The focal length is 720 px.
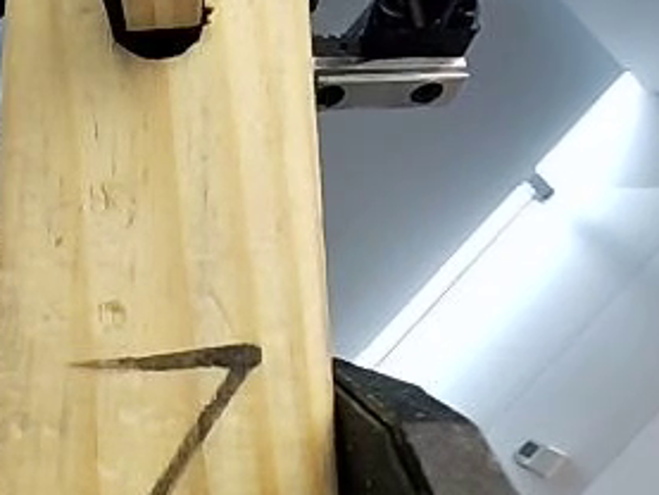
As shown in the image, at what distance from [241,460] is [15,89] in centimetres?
5.7

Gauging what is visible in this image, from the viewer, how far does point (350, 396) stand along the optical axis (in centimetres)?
8.4

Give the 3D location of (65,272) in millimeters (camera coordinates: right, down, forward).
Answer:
(-32, 3, 84)

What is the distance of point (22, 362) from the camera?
7.8 cm

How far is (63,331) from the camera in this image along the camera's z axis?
3.18 inches

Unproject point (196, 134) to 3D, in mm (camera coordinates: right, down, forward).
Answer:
(-17, -15, 94)

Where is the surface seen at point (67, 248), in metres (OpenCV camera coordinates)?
(-0.032, 0.000, 0.085)

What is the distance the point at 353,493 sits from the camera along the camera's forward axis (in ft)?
0.255

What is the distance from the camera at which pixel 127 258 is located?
0.086 meters

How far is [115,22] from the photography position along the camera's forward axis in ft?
0.316

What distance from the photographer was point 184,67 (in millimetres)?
98

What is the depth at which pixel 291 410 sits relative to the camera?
82 millimetres

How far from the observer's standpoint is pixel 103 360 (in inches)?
3.17
